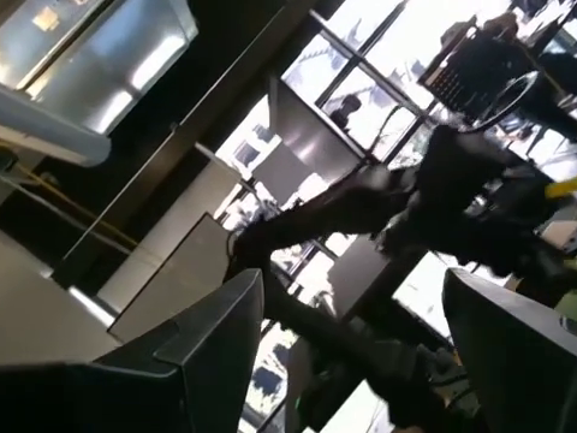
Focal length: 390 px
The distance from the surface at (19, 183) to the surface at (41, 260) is 0.65 m.
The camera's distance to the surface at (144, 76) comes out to 3.12 m.
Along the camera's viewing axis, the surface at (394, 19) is 3.42 m out.
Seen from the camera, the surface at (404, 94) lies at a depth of 3.43 m.
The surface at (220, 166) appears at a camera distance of 3.32 m.
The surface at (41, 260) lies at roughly 3.26 m from the camera.
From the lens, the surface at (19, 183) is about 2.97 m away.
